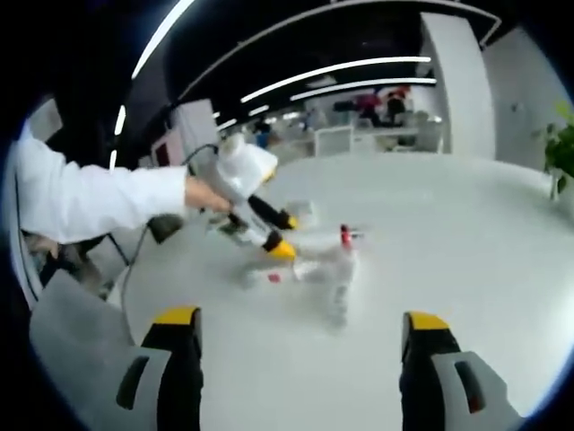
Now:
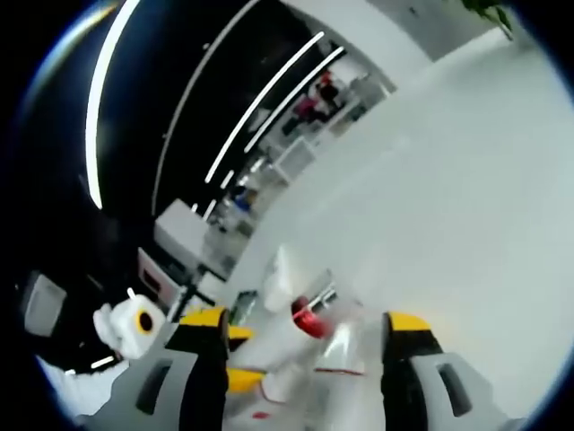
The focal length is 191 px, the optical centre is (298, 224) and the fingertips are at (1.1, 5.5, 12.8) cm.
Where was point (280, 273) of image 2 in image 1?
[313, 216]
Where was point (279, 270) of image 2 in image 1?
[312, 214]
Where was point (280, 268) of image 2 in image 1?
[312, 213]
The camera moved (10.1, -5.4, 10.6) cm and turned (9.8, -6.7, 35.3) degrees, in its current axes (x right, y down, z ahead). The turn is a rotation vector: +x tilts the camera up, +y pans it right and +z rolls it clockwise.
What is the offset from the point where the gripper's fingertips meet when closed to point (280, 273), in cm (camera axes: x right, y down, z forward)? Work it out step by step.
Match in image 1: (313, 216)
Lens distortion: small
Corrected for the turn = (313, 216) rotated by (-9.8, 6.7, -35.3) degrees = (337, 233)
Shift in x = 337 - 280 = 57 px
Pixels from centre = 337 - 298 = 39 px
Depth = (focal length * move right - pixels from centre * move ahead) / shift = (191 * 10.1 - 39 * 10.6) / 57 = (1929.1 - 413.4) / 57 = 1515.7 / 57 = 26.6 cm
Right of the camera ≈ -2.7 cm
Down from the camera ≈ 7.0 cm
Offset = (right, down, depth) - fingertips = (-2.7, 7.0, 26.6) - (1.1, 5.5, 12.8) = (-3.8, 1.5, 13.8) cm
Between the fingers? no
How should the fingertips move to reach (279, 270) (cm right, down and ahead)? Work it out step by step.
Match in image 1: (312, 214)
Lens distortion: small
Corrected for the turn = (312, 214) rotated by (-9.8, 6.7, -35.3) degrees = (335, 232)
Shift in x = 335 - 279 = 56 px
Pixels from centre = 335 - 298 = 37 px
Depth = (focal length * move right - pixels from centre * move ahead) / shift = (191 * 10.1 - 37 * 10.6) / 56 = (1929.1 - 392.2) / 56 = 1536.9 / 56 = 27.4 cm
Right of the camera ≈ -2.9 cm
Down from the camera ≈ 6.8 cm
Offset = (right, down, depth) - fingertips = (-2.9, 6.8, 27.4) - (1.1, 5.5, 12.8) = (-4.0, 1.3, 14.6) cm
Between the fingers? no
